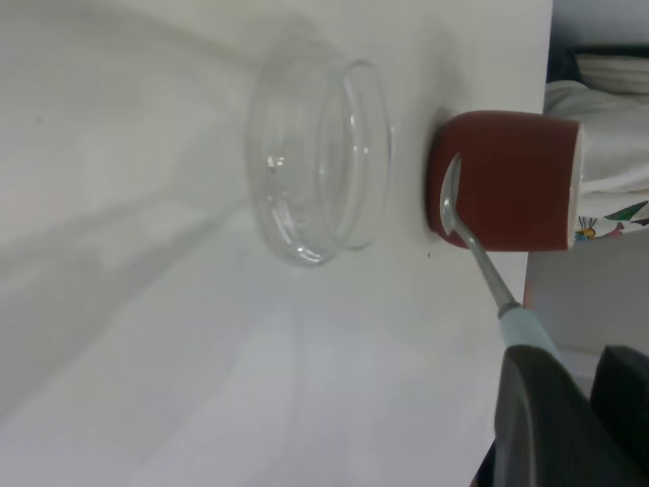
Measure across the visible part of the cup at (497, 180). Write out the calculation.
True span: about 9.2 cm
Edge pixels: (427, 175), (579, 187)
Span in the image = sqrt((579 - 427)^2 + (187 - 175)^2) = 152 px
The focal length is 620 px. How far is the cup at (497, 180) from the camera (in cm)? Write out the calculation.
Distance = focal length * true span / span in the image = 620 * 9.2 / 152 = 37.5 cm
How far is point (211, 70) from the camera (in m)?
0.192
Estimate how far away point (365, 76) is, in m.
0.298
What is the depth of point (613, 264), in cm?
153.2
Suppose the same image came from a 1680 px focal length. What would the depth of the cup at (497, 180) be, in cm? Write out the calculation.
Distance = focal length * true span / span in the image = 1680 * 9.2 / 152 = 101.7 cm
